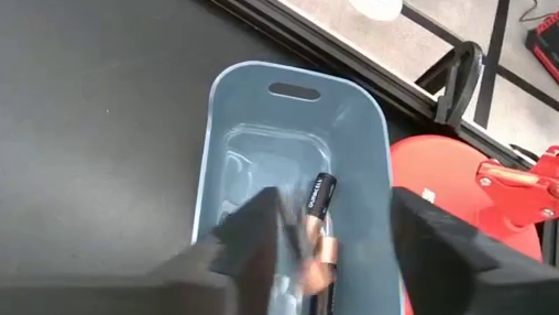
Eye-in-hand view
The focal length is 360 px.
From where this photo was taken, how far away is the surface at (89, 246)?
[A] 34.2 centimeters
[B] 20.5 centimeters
B
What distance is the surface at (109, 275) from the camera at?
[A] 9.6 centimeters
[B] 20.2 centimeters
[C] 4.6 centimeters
B
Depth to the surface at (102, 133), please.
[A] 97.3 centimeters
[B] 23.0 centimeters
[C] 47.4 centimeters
B
